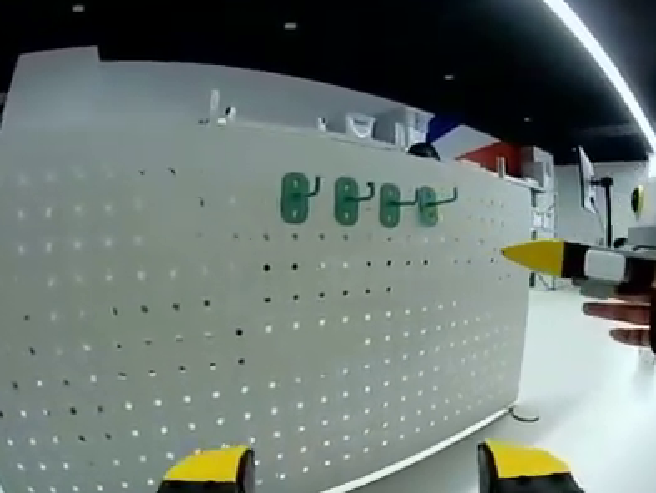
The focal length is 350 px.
depth reading for the surface at (545, 300) (meters) = 1.54
the white perforated pegboard seen at (159, 328) distance to camera (meters) = 0.25
how much farther the surface at (563, 164) is than the surface at (508, 5) (meters) = 2.52
more distant of the surface at (568, 14) / the surface at (207, 407) = surface at (568, 14)
depth gap the surface at (99, 109) vs the surface at (195, 473) (meters) = 2.07
the surface at (195, 473)–the white perforated pegboard seen at (159, 328) distance (meters) = 0.19
